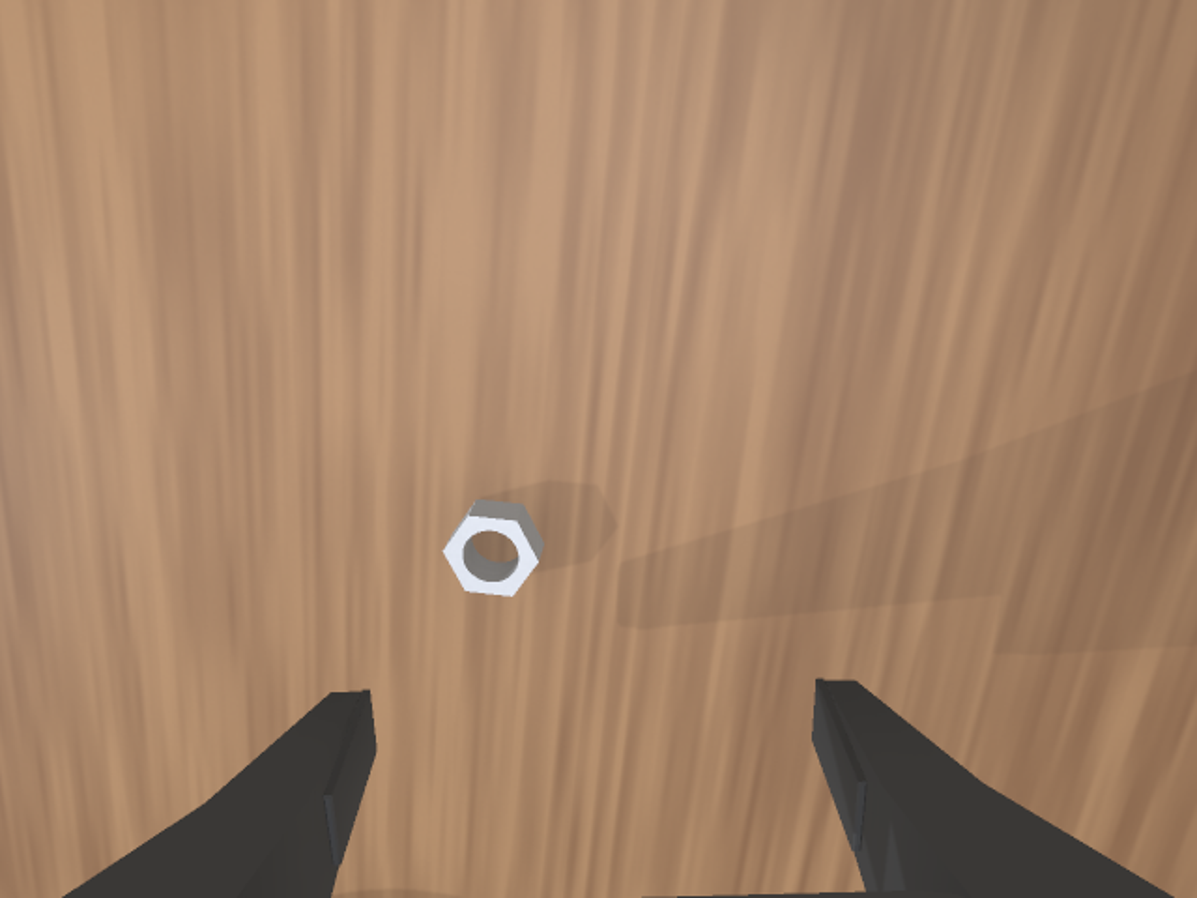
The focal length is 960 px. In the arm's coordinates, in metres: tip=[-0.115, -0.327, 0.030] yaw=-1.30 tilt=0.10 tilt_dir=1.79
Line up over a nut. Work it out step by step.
Nut: at (485, 569)
Going straight down, the gripper lands at: (604, 646)
Gap right in the picture ~ -0.018 m
Gap up in the picture ~ 0.015 m
Picture right, in the arm's axes = (cos(yaw), sin(yaw)) = (cos(-1.30), sin(-1.30)) = (0.267, -0.964)
Picture up, in the arm's axes = (-sin(yaw), cos(yaw)) = (0.964, 0.267)
Move = gap right * picture right + gap up * picture up = -0.018 * (0.267, -0.964) + 0.015 * (0.964, 0.267) = (0.010, 0.021) m
New position = tip + move = (-0.115, -0.327) + (0.010, 0.021) = (-0.105, -0.306) m
Length of the move = sqrt(0.010**2 + 0.021**2) = 0.023 m
Lined up to begin with (within 0.02 m)? 0.023 >= 0.02, so no
